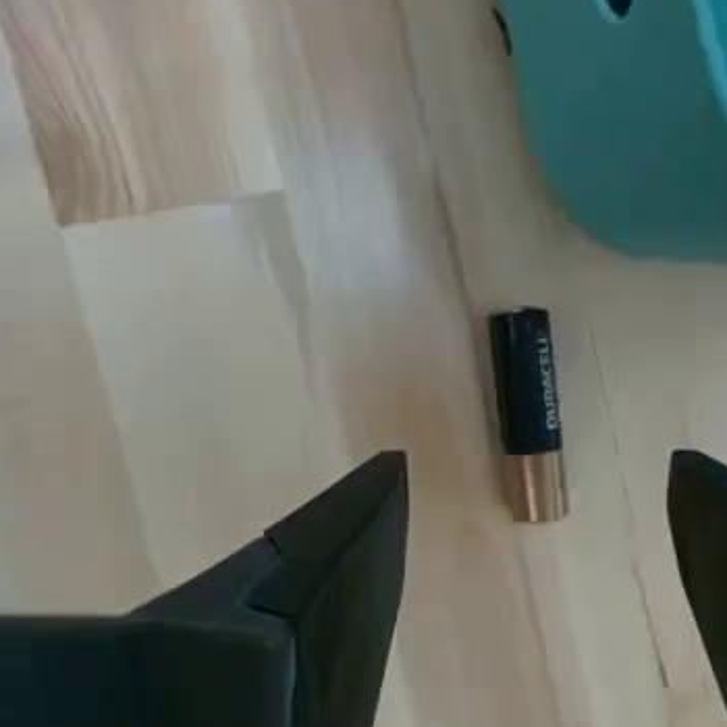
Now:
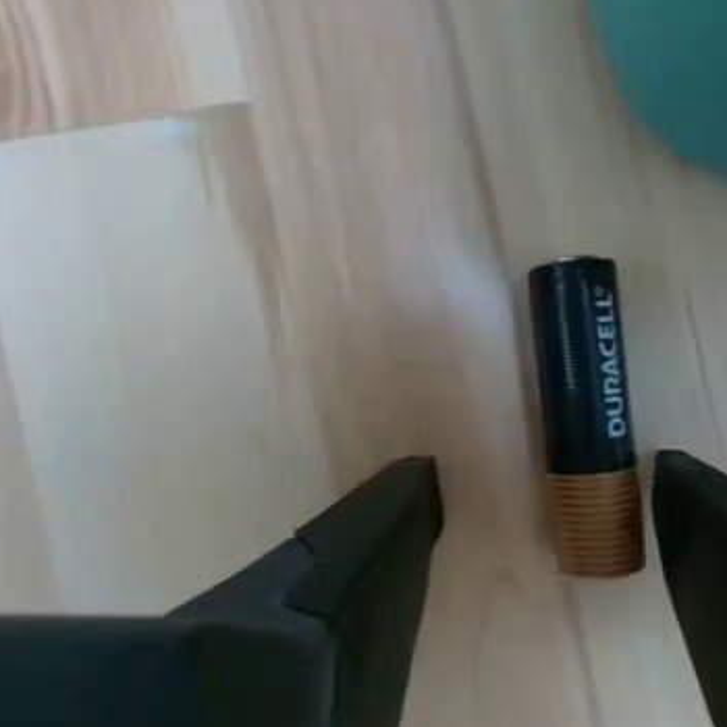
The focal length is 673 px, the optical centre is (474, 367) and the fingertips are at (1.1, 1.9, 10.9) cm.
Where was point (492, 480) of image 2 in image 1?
[461, 460]
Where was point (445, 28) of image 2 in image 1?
[425, 140]
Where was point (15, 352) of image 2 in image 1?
[109, 374]
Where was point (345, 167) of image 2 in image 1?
[356, 239]
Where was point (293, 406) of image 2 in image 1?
[322, 410]
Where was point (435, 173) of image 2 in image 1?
[420, 244]
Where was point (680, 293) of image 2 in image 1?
[586, 330]
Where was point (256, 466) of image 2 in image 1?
[297, 453]
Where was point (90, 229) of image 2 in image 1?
[165, 284]
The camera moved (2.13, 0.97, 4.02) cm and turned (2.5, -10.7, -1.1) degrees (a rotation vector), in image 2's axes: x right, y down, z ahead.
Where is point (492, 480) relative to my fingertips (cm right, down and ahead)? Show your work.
Same point in image 1: (461, 460)
Lens distortion: small
Without the rotation = (461, 460) rotated by (-2.5, 10.7, 1.1) degrees = (586, 493)
Disparity in x = 586 − 492 = 94 px
Pixels from centre = 586 − 474 = 112 px
Depth = (focal length × move right − pixels from centre × move ahead) ÷ disparity = (673 × 2.13 − 112 × 4.02) ÷ 94 = (1433.49 − 450.24) ÷ 94 = 983.25 ÷ 94 = 10.5 cm
Right of the camera = (x − centre x) × depth ÷ focal length = (492 − 474) × 10.5 ÷ 673 = 0.3 cm
Down from the camera = (y − centre y) × depth ÷ focal length = (480 − 367) × 10.5 ÷ 673 = 1.8 cm
From the fingertips = (right, down, depth) − fingertips = (0.3, 1.8, 10.5) − (1.1, 1.9, 10.9) = (-0.8, -0.1, -0.4) cm
Is that point where the fingertips would close? yes
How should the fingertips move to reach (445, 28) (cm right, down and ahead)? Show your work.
Same point in image 1: (425, 140)
Lens distortion: small
Without the rotation = (425, 140) rotated by (-2.5, 10.7, 1.1) degrees = (555, 172)
Disparity in y = 172 − 28 = 144 px
Pixels from centre = 172 − 367 = -195 px
Depth = (focal length × move down − pixels from centre × move ahead) ÷ disparity = (673 × 0.97 − (-195) × 4.02) ÷ 144 = (652.81 − (-783.9)) ÷ 144 = 1436.71 ÷ 144 = 10.0 cm
Right of the camera = (x − centre x) × depth ÷ focal length = (445 − 474) × 10.0 ÷ 673 = -0.4 cm
Down from the camera = (y − centre y) × depth ÷ focal length = (28 − 367) × 10.0 ÷ 673 = -5.0 cm
From the fingertips = (right, down, depth) − fingertips = (-0.4, -5.0, 10.0) − (1.1, 1.9, 10.9) = (-1.5, -6.9, -0.9) cm
Is that point where the fingertips would close? no
